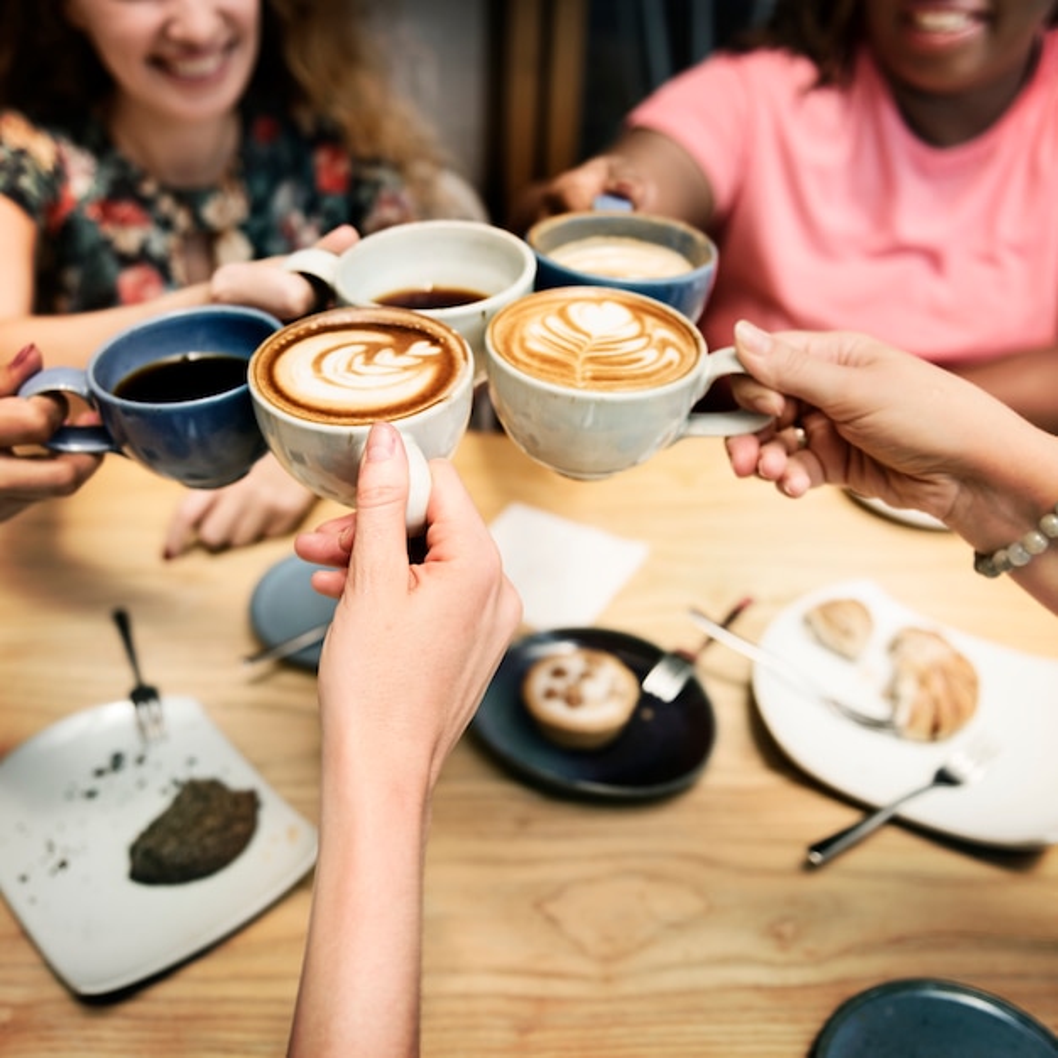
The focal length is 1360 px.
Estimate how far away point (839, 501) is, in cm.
98.5
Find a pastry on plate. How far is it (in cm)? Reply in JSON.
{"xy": [195, 834], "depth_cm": 73.4}
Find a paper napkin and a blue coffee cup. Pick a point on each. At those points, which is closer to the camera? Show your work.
Paper napkin: at (563, 565), depth ~ 92.5 cm
Blue coffee cup: at (171, 394), depth ~ 75.0 cm
Depths: 75.0 < 92.5
Closer to the camera: blue coffee cup
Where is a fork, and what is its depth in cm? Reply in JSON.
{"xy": [791, 675], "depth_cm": 82.9}
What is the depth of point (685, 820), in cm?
76.2
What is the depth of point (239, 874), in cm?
71.9
